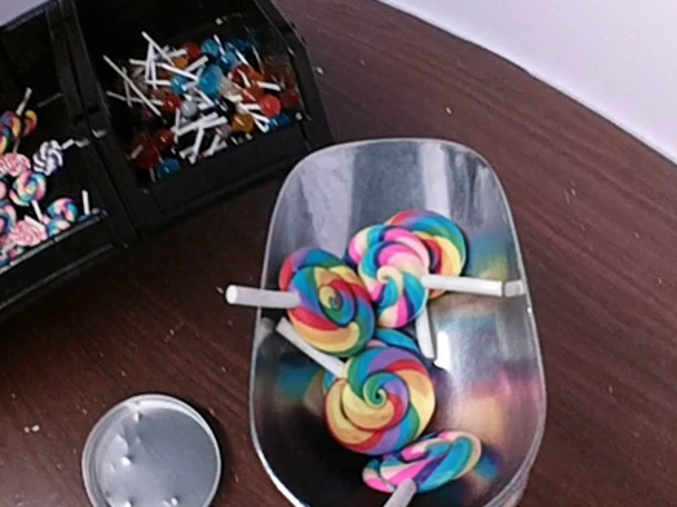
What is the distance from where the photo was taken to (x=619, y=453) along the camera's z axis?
0.294 m

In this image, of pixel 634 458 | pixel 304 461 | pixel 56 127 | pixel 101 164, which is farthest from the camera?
pixel 56 127

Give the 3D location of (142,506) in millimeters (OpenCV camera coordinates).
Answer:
(-119, 146, 270)

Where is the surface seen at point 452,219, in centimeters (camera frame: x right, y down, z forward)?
(3.0, -0.9, 13.6)

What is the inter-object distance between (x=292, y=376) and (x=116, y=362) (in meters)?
0.258

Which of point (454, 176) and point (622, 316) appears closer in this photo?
point (454, 176)

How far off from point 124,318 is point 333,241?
0.259 meters

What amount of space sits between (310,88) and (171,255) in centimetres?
17.1

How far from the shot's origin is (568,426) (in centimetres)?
30.6

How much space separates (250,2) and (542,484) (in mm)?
346

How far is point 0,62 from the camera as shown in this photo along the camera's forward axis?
0.943 feet

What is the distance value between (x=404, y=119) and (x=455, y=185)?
0.360 metres

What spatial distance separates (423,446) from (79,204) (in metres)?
0.285

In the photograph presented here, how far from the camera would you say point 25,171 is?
31.6cm

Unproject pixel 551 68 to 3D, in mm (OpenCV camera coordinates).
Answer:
(239, -217, 542)

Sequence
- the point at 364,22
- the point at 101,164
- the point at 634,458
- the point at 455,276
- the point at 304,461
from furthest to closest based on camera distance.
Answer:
1. the point at 364,22
2. the point at 634,458
3. the point at 101,164
4. the point at 455,276
5. the point at 304,461

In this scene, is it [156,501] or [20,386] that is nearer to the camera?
[156,501]

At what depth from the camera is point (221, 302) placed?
13.97 inches

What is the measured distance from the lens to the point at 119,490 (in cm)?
27.5

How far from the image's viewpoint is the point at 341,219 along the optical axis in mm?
140

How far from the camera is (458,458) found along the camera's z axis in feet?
0.337

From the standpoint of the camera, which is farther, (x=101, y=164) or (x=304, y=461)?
(x=101, y=164)

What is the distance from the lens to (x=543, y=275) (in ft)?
1.240
